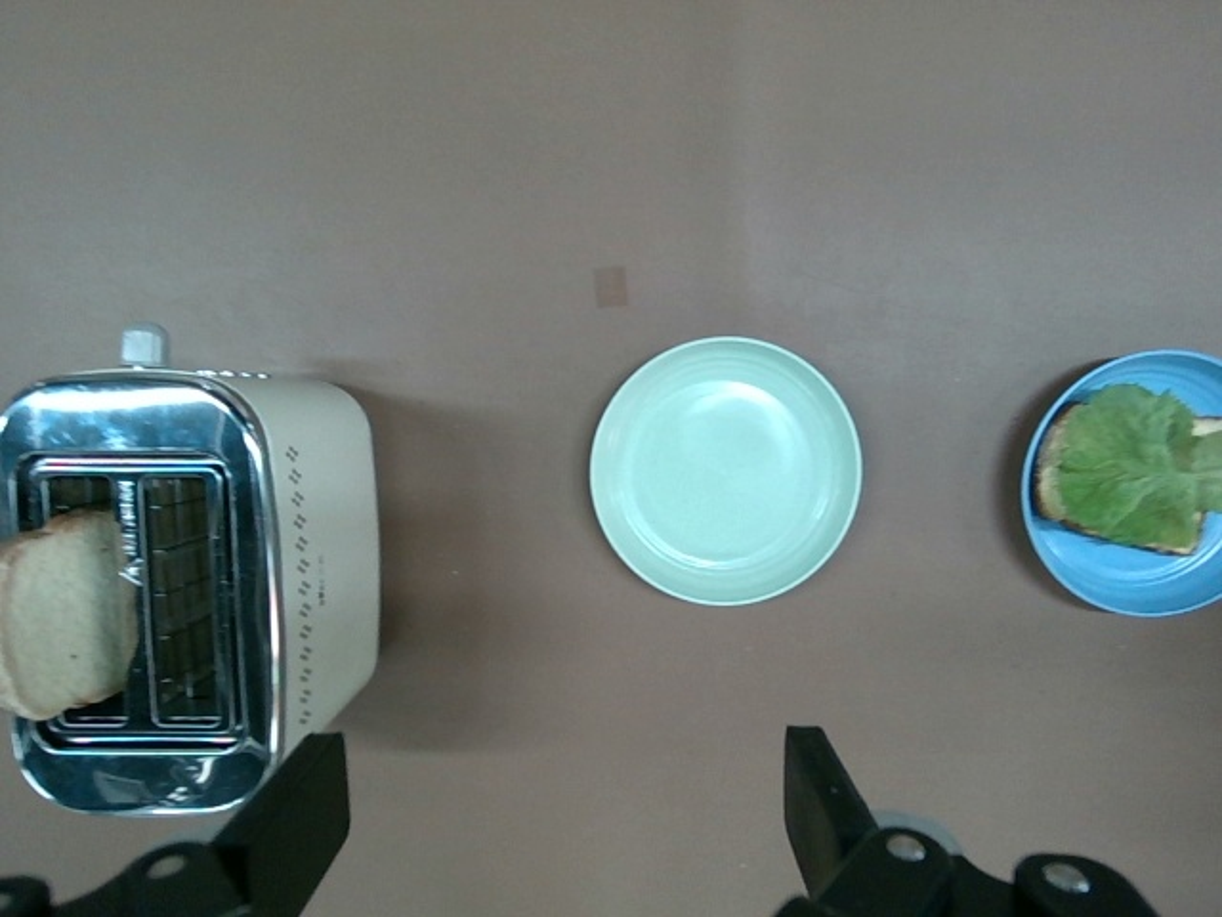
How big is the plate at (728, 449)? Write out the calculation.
True size ≈ 19.9 cm
Edge pixels: (590, 471), (860, 471)
Apparent size = 860 - 590 = 270 px
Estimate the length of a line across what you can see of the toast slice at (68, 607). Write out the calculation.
True size ≈ 10.3 cm
Edge pixels: (68, 512), (68, 707)
Apparent size = 707 - 512 = 195 px
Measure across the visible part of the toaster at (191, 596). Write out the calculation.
True size ≈ 24.4 cm
Edge pixels: (181, 371), (201, 810)
Apparent size = √((201 - 181)² + (810 - 371)²) = 439 px
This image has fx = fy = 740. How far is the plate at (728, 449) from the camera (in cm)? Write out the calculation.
Depth = focal length · true size / apparent size = 740 · 19.9 / 270 = 54.5 cm
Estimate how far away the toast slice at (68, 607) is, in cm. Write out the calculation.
Depth = focal length · true size / apparent size = 740 · 10.3 / 195 = 39.1 cm
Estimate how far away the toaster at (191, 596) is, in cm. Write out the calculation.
Depth = focal length · true size / apparent size = 740 · 24.4 / 439 = 41.1 cm
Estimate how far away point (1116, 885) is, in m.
0.094
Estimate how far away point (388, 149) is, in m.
0.553
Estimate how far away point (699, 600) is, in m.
0.558
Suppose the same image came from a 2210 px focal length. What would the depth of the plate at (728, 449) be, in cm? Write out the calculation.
Depth = focal length · true size / apparent size = 2210 · 19.9 / 270 = 162.9 cm
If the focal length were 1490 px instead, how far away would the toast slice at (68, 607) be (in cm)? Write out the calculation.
Depth = focal length · true size / apparent size = 1490 · 10.3 / 195 = 78.7 cm
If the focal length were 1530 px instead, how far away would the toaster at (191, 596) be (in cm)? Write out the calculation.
Depth = focal length · true size / apparent size = 1530 · 24.4 / 439 = 85.0 cm
